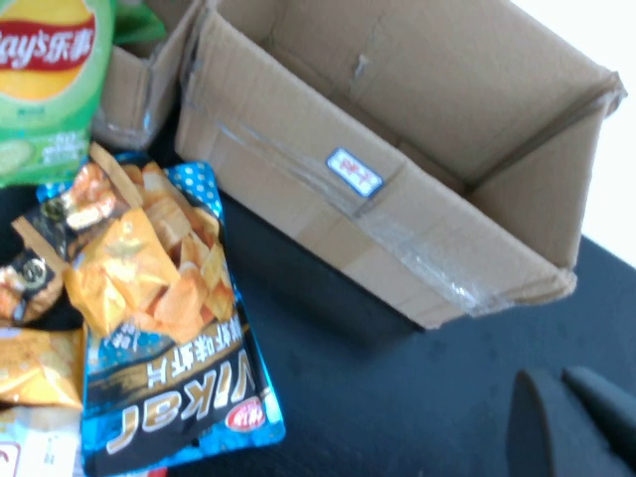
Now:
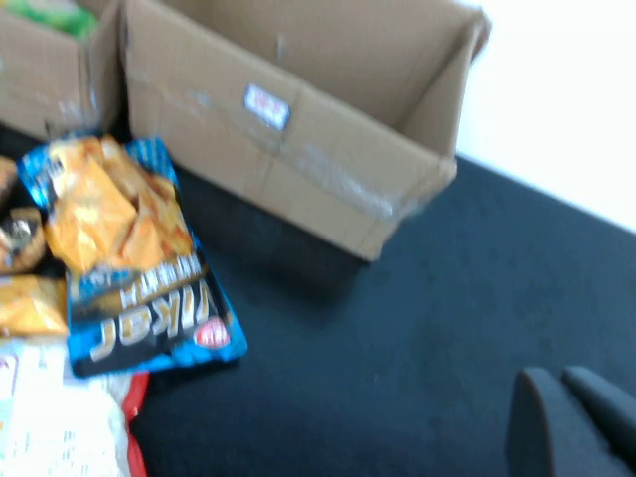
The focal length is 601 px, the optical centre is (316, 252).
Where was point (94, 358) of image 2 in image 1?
[110, 449]
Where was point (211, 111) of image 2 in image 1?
[282, 158]
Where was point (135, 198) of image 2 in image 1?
[177, 247]
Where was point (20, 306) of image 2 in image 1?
[27, 373]
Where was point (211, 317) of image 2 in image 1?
[247, 396]
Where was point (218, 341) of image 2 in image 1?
[252, 422]
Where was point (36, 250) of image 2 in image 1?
[51, 294]
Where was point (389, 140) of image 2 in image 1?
[500, 239]
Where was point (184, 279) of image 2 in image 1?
[222, 351]
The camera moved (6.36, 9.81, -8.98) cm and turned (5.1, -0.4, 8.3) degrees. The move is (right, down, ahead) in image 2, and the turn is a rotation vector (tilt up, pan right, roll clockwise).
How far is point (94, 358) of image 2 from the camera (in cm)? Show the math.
In image 1: (110, 449)
Lens distortion: small
With the camera's turn undone = (110, 449) rotated by (-5.1, 0.4, -8.3) degrees = (143, 538)
Shift in y = 538 - 358 = 180 px
Pixels from centre = 538 - 252 = 286 px
Depth = (focal length * move down - pixels from centre * move ahead) / shift = (601 * 9.81 - 286 * (-8.98)) / 180 = (5895.81 - (-2568.28)) / 180 = 8464.09 / 180 = 47.0 cm
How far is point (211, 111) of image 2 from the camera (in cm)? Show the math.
In image 1: (282, 158)
Lens distortion: small
With the camera's turn undone = (282, 158) rotated by (-5.1, 0.4, -8.3) degrees = (277, 218)
Shift in y = 218 - 111 = 107 px
Pixels from centre = 218 - 252 = -34 px
Depth = (focal length * move down - pixels from centre * move ahead) / shift = (601 * 9.81 - (-34) * (-8.98)) / 107 = (5895.81 - 305.32) / 107 = 5590.49 / 107 = 52.2 cm
